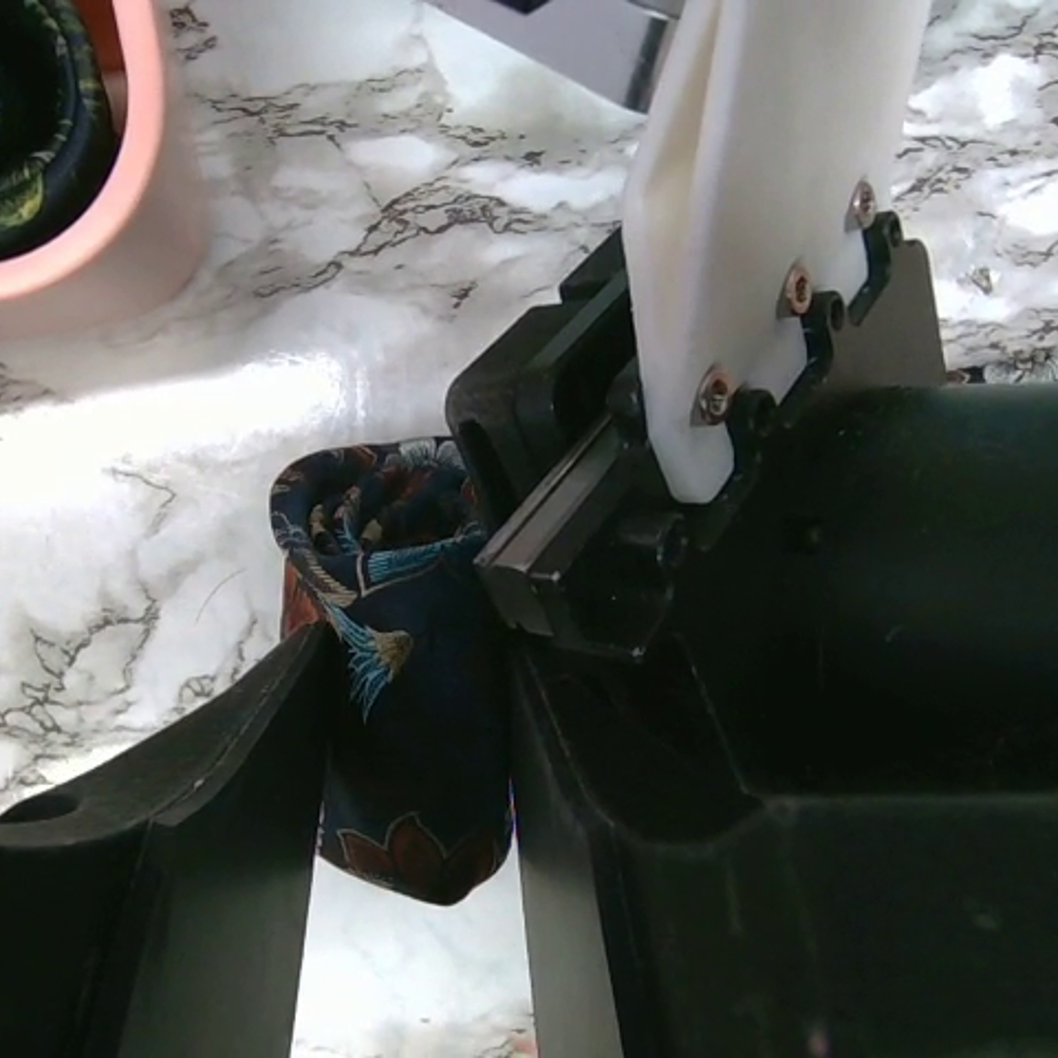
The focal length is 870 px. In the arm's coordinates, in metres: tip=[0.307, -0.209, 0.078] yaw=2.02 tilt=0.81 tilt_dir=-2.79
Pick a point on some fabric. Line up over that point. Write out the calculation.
Fabric: at (428, 838)
Spot straight below the gripper: (414, 648)
Gap right in the image: about 0.001 m
Gap up in the image: about -0.025 m
Image right, in the arm's axes = (cos(yaw), sin(yaw)) = (cos(2.02), sin(2.02)) = (-0.434, 0.901)
Image up, in the arm's axes = (-sin(yaw), cos(yaw)) = (-0.901, -0.434)
Move = gap right * image right + gap up * image up = 0.001 * (-0.434, 0.901) + (-0.025) * (-0.901, -0.434) = (0.022, 0.012) m
Goal = tip + move = (0.307, -0.209) + (0.022, 0.012) = (0.329, -0.197) m
Distance to move = sqrt(0.022^2 + 0.012^2) = 0.025 m
Lined up already (within 0.02 m)? 0.025 >= 0.02, so no
